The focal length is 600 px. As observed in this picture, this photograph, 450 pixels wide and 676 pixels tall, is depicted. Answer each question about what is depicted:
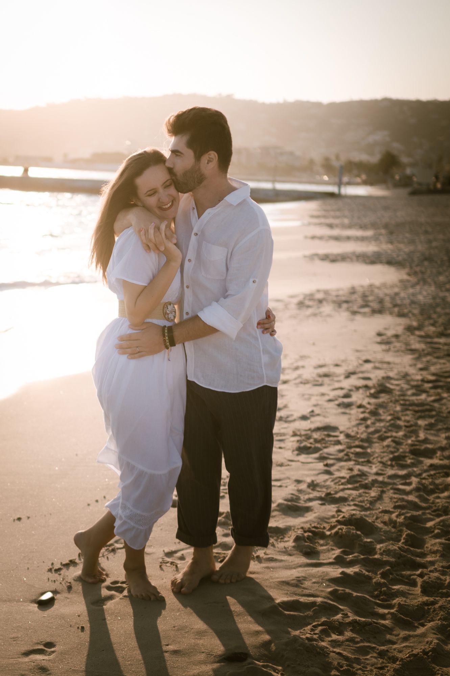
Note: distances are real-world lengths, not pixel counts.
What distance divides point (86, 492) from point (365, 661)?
188cm

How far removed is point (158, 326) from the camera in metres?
2.58

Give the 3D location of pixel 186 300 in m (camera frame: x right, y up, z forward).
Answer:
(-0.18, 0.17, 2.71)

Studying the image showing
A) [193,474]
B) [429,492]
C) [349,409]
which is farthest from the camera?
[349,409]

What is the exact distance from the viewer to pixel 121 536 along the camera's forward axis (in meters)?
2.63

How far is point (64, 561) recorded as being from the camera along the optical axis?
2871 mm

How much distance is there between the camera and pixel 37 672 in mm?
2135

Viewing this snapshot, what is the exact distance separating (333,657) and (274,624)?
0.28 meters

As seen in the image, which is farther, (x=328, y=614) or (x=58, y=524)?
(x=58, y=524)

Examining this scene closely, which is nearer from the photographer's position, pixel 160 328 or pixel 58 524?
pixel 160 328

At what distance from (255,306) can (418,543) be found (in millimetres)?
1593

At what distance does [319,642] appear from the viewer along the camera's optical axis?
236 centimetres

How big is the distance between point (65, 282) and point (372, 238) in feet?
38.2

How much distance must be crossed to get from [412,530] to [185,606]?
1.36 metres

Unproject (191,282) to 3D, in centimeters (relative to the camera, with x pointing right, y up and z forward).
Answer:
(-15, 25, 270)

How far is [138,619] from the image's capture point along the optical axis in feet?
8.13

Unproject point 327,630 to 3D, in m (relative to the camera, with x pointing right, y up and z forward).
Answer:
(0.42, -1.19, 2.44)

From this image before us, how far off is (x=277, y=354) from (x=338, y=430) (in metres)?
2.00

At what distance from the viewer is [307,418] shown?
4820mm

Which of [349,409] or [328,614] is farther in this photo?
[349,409]

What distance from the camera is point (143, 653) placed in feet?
7.45

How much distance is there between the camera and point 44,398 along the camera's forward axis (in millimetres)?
5102

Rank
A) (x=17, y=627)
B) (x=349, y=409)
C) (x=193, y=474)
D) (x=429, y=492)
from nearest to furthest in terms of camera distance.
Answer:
(x=17, y=627)
(x=193, y=474)
(x=429, y=492)
(x=349, y=409)
